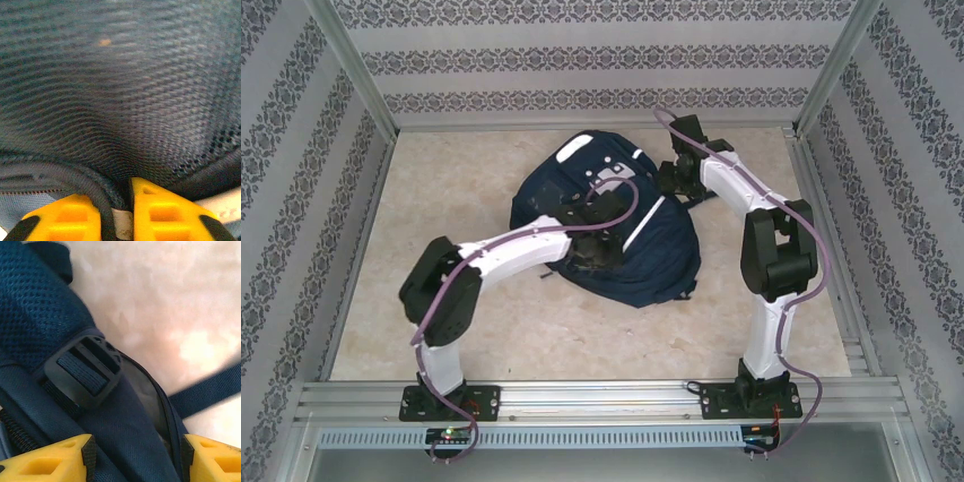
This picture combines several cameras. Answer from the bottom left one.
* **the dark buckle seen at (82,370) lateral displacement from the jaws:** 2.9 centimetres to the left
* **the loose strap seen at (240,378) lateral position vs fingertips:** 8.5 centimetres to the right
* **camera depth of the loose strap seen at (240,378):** 16.7 centimetres
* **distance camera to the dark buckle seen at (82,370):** 10.8 centimetres
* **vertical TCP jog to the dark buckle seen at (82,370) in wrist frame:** 2.4 centimetres up
